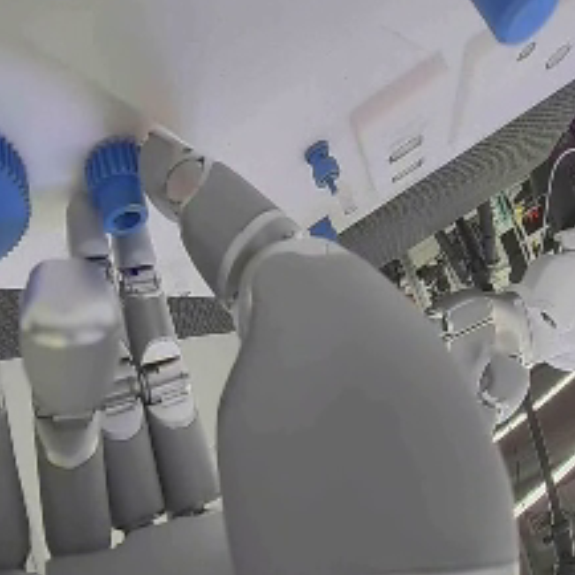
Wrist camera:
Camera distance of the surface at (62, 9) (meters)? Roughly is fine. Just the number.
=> 0.06
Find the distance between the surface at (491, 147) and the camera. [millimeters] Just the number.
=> 341
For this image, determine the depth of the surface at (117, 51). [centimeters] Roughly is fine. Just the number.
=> 8
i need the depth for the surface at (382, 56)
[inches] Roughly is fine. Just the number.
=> 5
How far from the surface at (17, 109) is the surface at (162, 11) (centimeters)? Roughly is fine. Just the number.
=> 5
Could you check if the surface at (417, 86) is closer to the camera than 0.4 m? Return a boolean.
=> True
